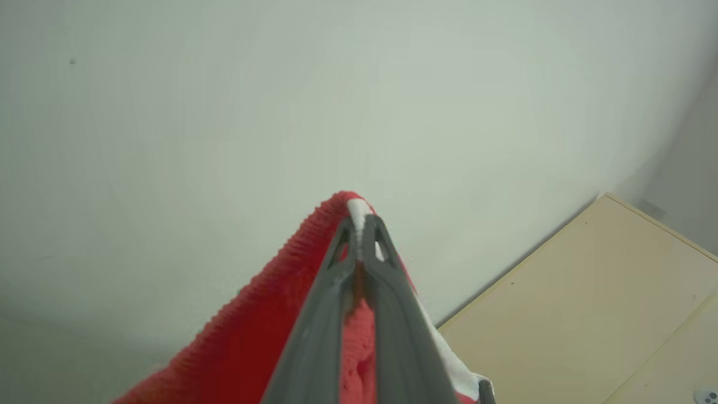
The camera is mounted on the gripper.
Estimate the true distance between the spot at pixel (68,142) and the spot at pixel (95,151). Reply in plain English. Best guess: 3.1 centimeters.
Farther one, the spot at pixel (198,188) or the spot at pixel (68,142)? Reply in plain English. The spot at pixel (198,188) lies farther out.
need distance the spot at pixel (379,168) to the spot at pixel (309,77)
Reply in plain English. Looks like 20.5 centimeters.
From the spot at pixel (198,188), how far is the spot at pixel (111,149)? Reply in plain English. About 13.1 centimeters, straight-line.
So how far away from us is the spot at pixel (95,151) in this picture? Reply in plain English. The depth is 39.3 centimeters.
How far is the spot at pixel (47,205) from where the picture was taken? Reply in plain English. Maybe 38.5 centimeters.
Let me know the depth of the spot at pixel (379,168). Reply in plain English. I'd estimate 57.3 centimeters.
